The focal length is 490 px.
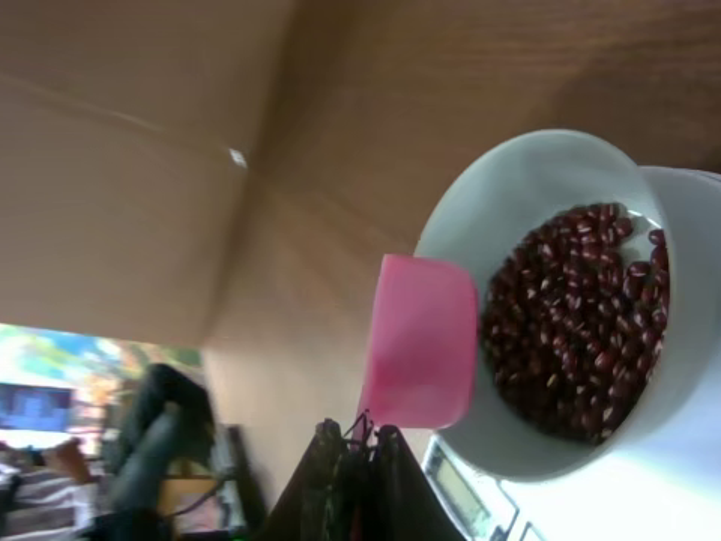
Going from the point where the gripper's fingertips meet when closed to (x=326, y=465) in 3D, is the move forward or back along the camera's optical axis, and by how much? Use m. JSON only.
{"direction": "back", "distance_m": 0.019}

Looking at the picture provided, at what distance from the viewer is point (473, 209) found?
0.211 metres

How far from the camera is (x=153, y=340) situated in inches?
38.13

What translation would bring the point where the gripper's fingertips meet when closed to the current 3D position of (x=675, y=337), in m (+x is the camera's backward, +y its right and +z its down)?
(-0.028, 0.080, -0.017)

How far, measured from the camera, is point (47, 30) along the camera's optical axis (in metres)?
0.749

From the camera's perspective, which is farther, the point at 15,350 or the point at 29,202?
the point at 15,350

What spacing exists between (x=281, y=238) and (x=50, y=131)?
0.452 metres

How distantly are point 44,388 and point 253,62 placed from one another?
2.016 metres

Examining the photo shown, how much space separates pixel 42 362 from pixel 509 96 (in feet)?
8.336

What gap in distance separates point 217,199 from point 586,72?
767 mm

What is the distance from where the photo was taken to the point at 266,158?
0.826 m

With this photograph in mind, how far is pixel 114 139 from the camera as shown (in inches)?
32.60

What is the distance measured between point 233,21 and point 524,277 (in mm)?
810

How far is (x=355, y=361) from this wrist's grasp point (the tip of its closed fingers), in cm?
33.8

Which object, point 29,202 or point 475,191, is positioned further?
point 29,202

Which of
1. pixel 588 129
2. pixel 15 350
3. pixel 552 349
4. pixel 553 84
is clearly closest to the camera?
pixel 552 349

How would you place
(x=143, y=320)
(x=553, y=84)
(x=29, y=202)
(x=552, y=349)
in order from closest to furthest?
(x=552, y=349), (x=553, y=84), (x=29, y=202), (x=143, y=320)

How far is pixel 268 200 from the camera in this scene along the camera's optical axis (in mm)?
768

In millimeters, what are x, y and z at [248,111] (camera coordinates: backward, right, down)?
(-891, -204, -289)

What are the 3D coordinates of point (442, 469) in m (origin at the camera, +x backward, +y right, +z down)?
(-0.280, 0.047, 0.115)

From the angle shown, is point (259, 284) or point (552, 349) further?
point (259, 284)

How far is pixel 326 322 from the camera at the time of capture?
0.495 meters

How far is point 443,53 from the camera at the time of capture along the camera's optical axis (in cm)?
39.9

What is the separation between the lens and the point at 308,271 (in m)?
0.566

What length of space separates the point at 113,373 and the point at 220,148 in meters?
1.926

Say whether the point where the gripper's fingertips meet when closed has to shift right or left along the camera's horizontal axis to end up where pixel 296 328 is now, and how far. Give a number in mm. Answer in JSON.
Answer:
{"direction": "left", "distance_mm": 74}

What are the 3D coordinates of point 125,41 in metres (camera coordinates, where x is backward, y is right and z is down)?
(-0.789, -0.380, -0.371)
